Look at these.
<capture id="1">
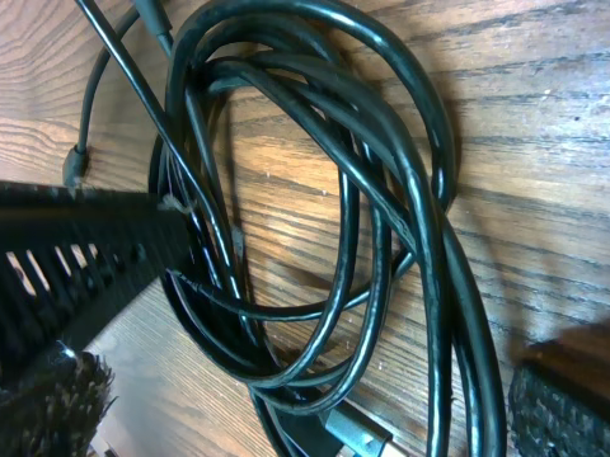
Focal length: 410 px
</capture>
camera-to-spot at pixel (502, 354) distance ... 97mm.
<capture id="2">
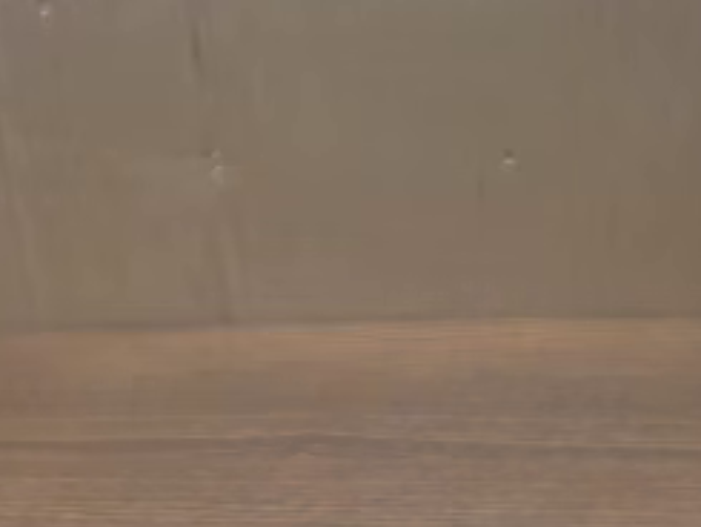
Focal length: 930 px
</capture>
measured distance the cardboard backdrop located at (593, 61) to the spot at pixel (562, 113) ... 35mm.
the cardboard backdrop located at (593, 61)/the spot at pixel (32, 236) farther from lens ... The spot at pixel (32, 236).
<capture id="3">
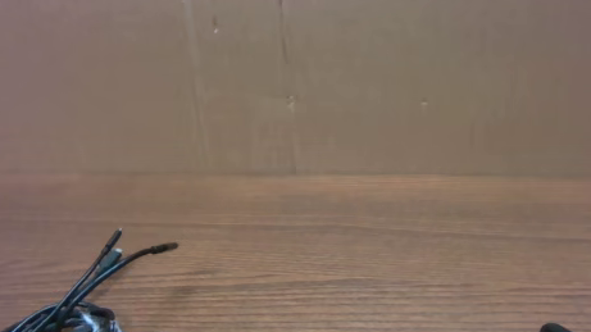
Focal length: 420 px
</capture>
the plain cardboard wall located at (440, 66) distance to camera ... 549mm.
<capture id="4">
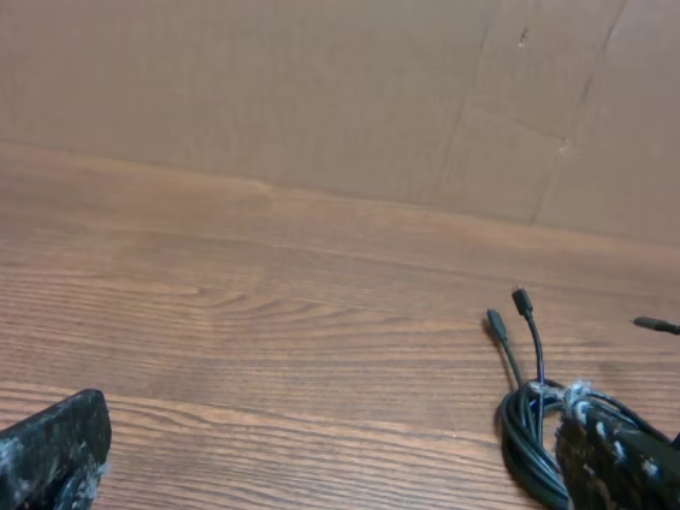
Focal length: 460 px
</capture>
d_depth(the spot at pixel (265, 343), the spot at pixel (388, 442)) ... 58mm.
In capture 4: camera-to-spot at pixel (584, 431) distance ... 85mm.
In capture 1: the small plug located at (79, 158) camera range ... 231mm.
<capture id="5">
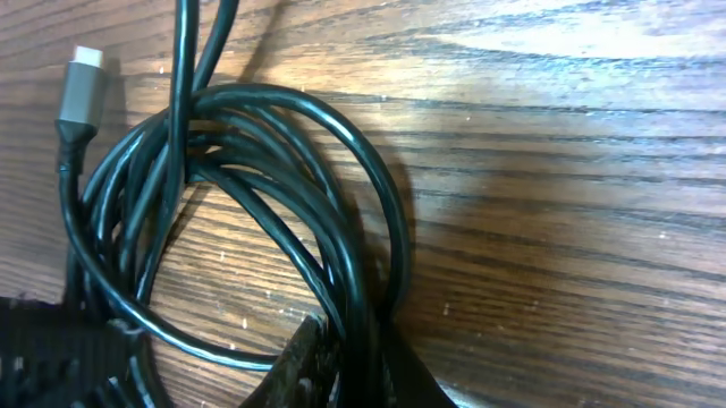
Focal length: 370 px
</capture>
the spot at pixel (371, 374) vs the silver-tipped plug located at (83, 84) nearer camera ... The spot at pixel (371, 374).
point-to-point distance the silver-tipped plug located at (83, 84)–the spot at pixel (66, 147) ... 22mm.
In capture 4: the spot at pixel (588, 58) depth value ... 535mm.
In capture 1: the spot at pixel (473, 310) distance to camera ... 78mm.
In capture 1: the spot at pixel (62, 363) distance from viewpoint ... 84mm.
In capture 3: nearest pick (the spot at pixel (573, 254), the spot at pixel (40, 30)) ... The spot at pixel (573, 254).
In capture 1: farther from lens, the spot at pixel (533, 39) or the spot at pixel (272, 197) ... The spot at pixel (272, 197).
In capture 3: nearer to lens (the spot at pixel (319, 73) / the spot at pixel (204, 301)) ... The spot at pixel (204, 301).
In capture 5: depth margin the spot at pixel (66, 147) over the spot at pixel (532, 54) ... 42mm.
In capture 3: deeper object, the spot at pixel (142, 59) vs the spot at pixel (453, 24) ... The spot at pixel (142, 59).
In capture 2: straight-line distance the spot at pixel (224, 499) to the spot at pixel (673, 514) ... 214mm.
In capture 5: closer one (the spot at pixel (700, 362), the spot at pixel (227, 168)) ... The spot at pixel (700, 362).
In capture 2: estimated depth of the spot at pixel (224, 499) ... 453mm.
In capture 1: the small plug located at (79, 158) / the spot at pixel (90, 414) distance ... 181mm.
